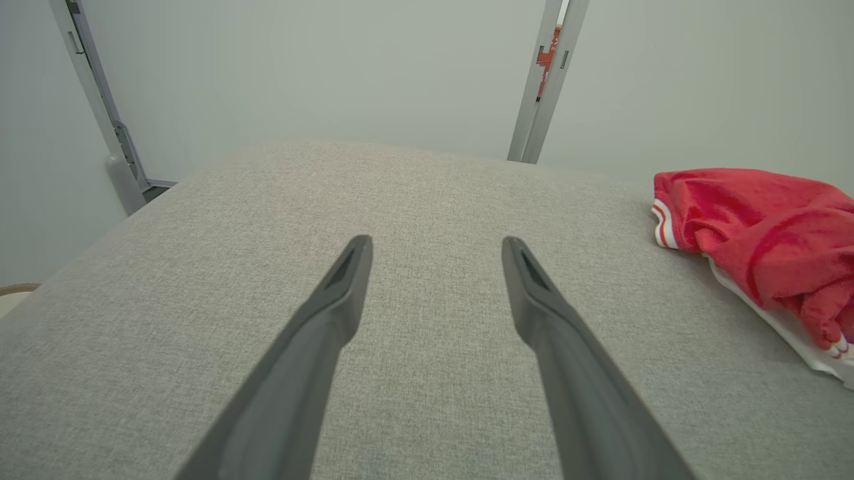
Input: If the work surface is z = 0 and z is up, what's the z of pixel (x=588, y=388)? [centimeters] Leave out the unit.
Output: 13.2
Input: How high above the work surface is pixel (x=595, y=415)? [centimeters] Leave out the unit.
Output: 13.2
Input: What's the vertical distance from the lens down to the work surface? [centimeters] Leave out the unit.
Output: 18.9
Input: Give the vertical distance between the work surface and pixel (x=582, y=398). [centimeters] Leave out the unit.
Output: 13.1
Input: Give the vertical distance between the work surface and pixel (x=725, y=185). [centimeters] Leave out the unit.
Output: 5.7
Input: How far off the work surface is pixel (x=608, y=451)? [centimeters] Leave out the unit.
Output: 13.3
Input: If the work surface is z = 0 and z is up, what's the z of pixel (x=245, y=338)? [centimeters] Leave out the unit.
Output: 0.0
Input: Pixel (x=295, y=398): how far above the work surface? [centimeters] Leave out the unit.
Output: 12.3
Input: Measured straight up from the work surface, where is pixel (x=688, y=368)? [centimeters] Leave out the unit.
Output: 0.0
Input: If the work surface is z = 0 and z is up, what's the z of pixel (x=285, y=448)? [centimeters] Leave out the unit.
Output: 12.2
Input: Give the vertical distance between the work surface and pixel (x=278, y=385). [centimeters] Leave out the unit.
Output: 12.5
